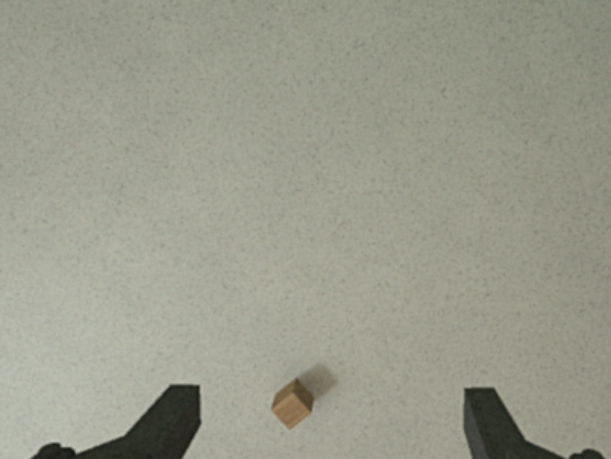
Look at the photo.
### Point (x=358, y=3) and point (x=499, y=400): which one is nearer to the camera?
Point (x=499, y=400)

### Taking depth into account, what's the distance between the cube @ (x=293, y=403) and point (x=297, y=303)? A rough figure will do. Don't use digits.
Seven centimetres

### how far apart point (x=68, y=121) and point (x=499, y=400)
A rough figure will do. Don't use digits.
Thirty-five centimetres

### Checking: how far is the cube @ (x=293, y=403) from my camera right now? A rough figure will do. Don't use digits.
Forty centimetres

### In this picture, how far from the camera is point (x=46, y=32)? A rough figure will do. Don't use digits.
Thirty-eight centimetres

